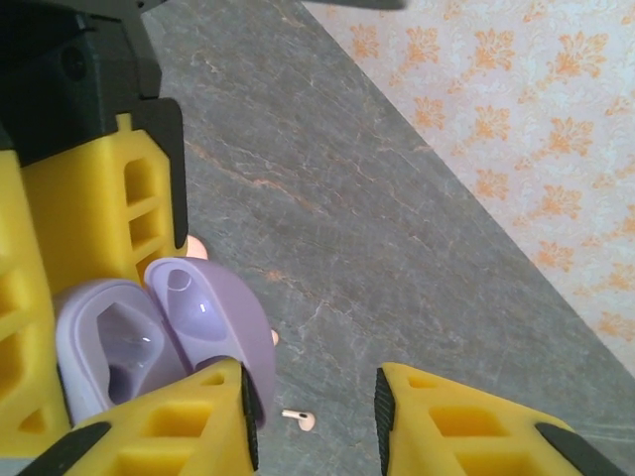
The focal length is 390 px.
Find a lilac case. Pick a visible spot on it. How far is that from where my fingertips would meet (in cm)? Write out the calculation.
Where the fingertips would meet: at (323, 380), depth ~ 9.3 cm
Lilac case: at (131, 339), depth ~ 8.5 cm
Forward = object depth - fingertip depth = 8.5 - 9.3 = -0.8 cm
Right of the fingertips ~ -4.2 cm
Down from the fingertips ~ -1.2 cm
Total distance = sqrt(forward**2 + right**2 + down**2) = sqrt((-0.8)**2 + (-4.2)**2 + (-1.2)**2) = 4.4 cm
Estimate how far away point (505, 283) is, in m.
0.56
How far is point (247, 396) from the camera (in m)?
0.08
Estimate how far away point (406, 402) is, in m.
0.07
